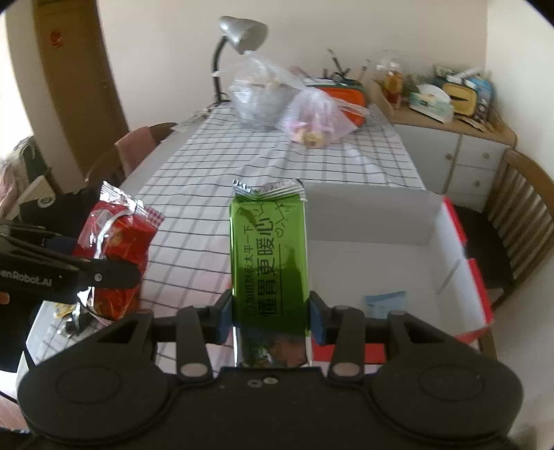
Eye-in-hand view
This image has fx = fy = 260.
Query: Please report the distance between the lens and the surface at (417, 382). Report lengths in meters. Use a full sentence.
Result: The distance between the lens and the surface at (417, 382) is 0.047 m.
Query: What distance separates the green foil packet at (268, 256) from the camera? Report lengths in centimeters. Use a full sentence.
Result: The green foil packet at (268, 256) is at a depth of 13.1 cm.
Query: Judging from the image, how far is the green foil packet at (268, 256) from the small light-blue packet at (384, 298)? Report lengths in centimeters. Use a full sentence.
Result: In the real scene, the green foil packet at (268, 256) and the small light-blue packet at (384, 298) are separated by 24.0 cm, point to point.
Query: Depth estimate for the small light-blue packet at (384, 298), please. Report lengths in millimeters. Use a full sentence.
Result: From the viewpoint of this photo, the small light-blue packet at (384, 298) is 306 mm away.
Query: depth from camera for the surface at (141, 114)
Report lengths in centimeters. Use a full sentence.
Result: The surface at (141, 114) appears at a camera distance of 114.9 cm.
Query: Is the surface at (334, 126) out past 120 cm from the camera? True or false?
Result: False
